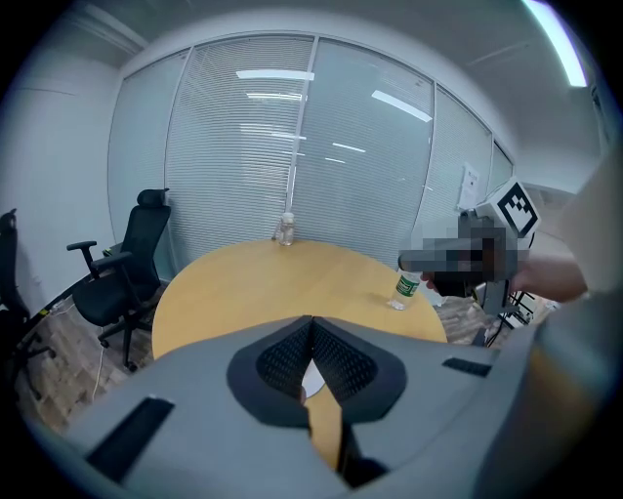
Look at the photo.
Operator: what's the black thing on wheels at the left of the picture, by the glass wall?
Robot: an office chair
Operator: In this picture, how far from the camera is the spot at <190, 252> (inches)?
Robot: 41.2
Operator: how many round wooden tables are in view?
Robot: one
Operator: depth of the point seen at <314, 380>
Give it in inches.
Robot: 8.3
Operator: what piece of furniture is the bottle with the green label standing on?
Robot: the wooden table
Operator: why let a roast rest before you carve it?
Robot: Resting lets the juices settle back into the meat so fewer run out when it's cut.
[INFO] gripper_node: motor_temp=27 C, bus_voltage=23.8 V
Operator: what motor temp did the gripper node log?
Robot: 27 C
